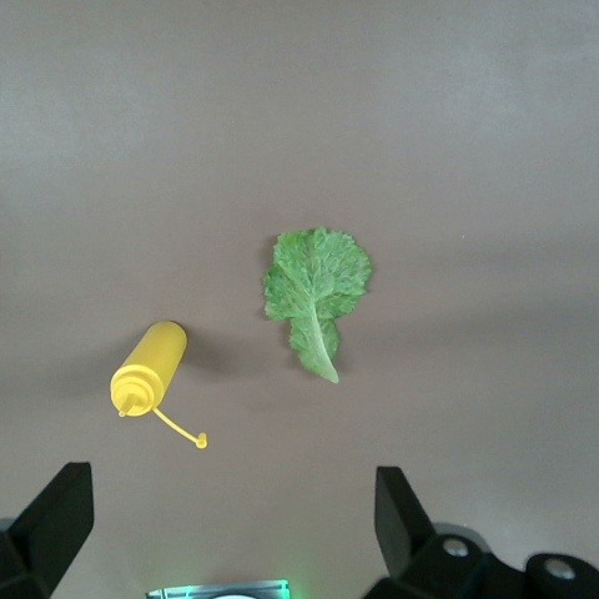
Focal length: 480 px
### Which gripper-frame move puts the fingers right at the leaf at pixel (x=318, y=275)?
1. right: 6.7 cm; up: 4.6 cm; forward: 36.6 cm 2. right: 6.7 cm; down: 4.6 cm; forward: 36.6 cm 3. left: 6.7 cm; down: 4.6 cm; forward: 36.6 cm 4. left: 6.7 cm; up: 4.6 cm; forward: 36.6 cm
1.

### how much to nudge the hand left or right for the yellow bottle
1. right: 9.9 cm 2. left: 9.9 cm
2.

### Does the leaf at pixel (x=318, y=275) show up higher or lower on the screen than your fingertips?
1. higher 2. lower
1.

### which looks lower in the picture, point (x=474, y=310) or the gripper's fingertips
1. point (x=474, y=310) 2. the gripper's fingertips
2.

